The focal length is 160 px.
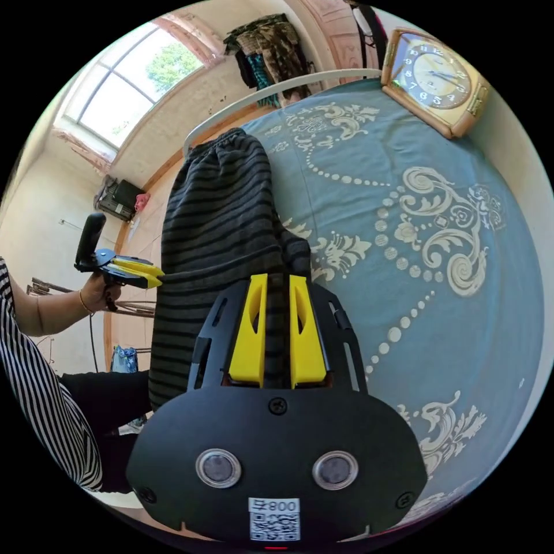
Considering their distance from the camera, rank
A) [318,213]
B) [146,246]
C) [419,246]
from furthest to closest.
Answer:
1. [146,246]
2. [318,213]
3. [419,246]

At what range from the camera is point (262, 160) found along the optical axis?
239 mm

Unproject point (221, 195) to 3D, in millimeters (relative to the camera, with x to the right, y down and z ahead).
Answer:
(-110, -162, 272)

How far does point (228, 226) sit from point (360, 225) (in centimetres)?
19.5

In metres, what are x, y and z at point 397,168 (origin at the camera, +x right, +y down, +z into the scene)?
(0.196, -0.186, 0.185)

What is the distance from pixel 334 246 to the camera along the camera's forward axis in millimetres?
206

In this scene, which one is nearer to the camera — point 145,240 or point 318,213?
point 318,213

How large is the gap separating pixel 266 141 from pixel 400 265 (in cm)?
40.1

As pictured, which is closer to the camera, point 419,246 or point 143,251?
point 419,246

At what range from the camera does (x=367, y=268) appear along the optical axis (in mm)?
184

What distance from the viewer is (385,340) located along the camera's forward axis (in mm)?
159

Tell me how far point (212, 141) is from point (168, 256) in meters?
0.305

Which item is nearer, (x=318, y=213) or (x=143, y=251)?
(x=318, y=213)

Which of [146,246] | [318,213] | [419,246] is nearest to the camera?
[419,246]

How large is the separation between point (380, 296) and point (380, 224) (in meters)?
0.098

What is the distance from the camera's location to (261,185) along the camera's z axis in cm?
22.6

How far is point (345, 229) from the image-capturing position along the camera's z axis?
0.671ft

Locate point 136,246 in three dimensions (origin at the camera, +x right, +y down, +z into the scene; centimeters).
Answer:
(-200.5, -48.3, 172.1)

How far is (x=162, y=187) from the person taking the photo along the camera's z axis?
5.988ft

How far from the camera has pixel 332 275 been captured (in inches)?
7.88

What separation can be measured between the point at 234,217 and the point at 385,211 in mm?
226

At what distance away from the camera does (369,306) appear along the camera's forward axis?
17.5cm

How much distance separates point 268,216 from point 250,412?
8.63 inches
